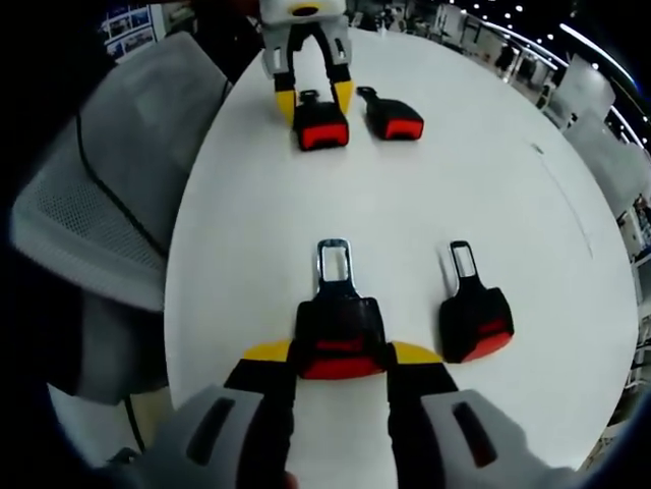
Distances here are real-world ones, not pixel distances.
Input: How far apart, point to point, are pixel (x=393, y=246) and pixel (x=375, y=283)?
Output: About 3.2 cm
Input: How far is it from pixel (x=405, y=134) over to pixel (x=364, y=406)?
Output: About 24.8 cm
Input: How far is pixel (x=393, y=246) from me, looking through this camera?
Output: About 15.5 cm
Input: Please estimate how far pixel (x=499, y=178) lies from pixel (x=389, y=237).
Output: About 18.6 cm
